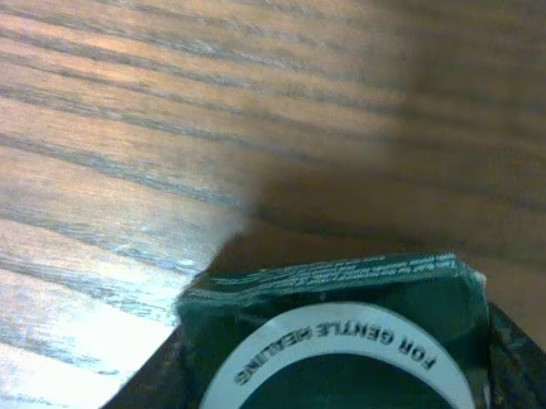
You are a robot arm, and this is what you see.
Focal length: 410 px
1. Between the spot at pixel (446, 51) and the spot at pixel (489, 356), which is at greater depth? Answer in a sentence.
Ranking the spot at pixel (446, 51) and the spot at pixel (489, 356) by depth, the farther comes out as the spot at pixel (446, 51).
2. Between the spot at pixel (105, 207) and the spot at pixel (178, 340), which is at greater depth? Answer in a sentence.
Ranking the spot at pixel (105, 207) and the spot at pixel (178, 340) by depth, the farther comes out as the spot at pixel (105, 207).
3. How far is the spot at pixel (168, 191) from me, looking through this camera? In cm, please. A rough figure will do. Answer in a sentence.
From the lens, the spot at pixel (168, 191) is about 10cm away.
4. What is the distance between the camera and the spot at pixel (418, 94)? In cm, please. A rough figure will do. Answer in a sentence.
The depth at the spot at pixel (418, 94) is 10cm.
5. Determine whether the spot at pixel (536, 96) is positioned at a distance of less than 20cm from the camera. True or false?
True.
